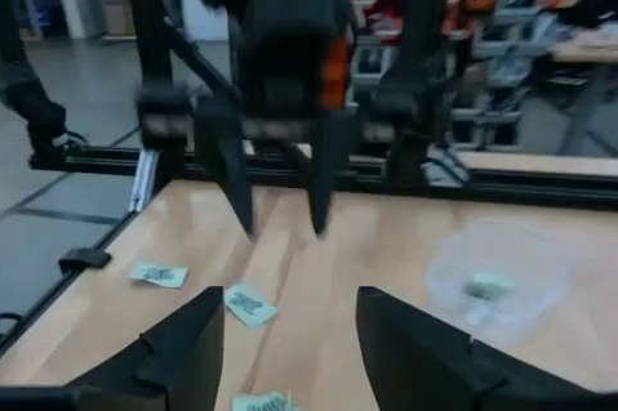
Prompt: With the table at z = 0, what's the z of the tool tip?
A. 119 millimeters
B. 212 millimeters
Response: B

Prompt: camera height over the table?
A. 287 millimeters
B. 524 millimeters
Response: A

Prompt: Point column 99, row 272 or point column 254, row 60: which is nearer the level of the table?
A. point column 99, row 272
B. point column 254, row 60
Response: A

